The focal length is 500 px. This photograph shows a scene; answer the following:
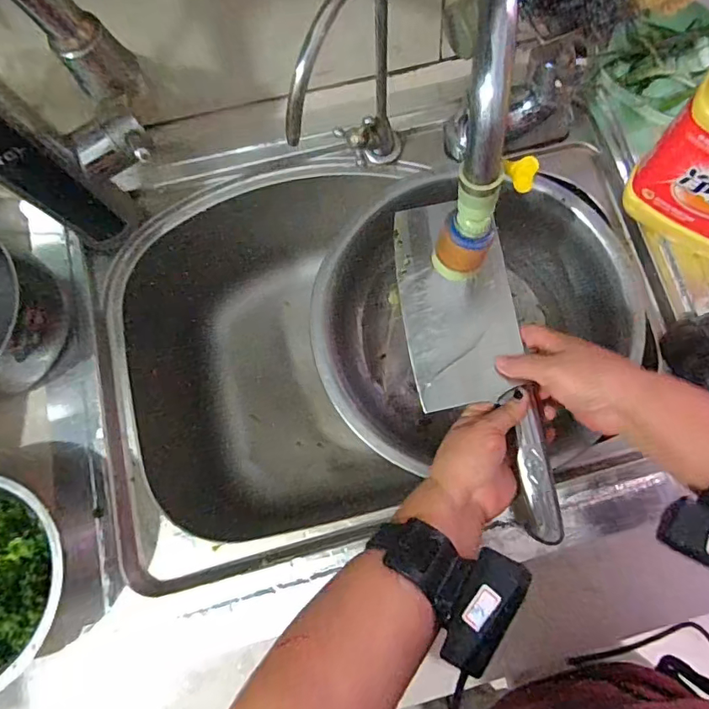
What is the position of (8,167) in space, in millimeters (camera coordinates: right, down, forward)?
(-248, -137, 392)

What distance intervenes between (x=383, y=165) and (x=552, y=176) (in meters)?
0.185

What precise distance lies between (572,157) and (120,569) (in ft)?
1.970

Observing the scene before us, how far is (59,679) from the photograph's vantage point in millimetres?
453

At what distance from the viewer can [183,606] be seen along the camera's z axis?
0.458m

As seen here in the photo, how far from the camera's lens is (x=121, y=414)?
1.667ft

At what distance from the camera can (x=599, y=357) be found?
0.369 meters

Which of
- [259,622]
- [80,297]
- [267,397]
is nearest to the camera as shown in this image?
[259,622]

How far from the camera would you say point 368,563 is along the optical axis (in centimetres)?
33.0

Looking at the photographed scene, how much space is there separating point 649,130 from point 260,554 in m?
0.557

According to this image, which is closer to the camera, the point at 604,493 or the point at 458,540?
the point at 458,540

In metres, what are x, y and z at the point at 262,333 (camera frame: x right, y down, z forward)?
(-0.120, -0.029, 0.693)

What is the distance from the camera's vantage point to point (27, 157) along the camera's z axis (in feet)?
1.294

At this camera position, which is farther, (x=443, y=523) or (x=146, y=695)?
(x=146, y=695)

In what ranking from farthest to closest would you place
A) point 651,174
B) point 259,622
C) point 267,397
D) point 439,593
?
point 267,397
point 259,622
point 651,174
point 439,593

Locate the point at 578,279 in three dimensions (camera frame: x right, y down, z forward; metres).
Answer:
(0.247, -0.082, 0.523)

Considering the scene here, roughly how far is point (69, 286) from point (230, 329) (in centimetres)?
19.5

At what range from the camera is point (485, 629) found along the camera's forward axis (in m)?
0.302

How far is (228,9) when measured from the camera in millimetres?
437

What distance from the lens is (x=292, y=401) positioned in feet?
2.258

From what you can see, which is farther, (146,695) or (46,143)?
(146,695)

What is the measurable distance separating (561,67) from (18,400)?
587mm

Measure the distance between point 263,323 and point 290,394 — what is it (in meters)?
0.102
